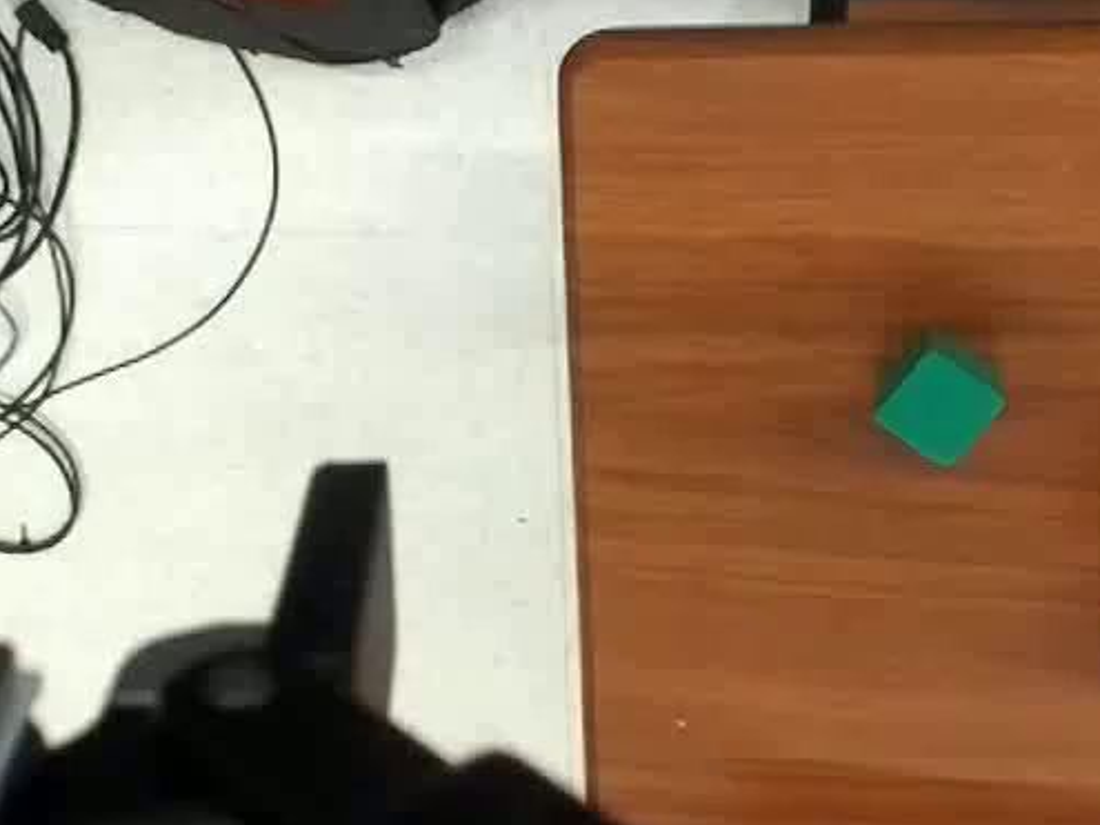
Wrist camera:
Could you estimate how far the cube located at <945, 401> is from the camera? I need it in centimetres. -> About 51.8 centimeters.
Ignore everything else; how wide is the cube located at <945, 401>? I need it in centimetres. -> 3.5 centimeters, roughly.
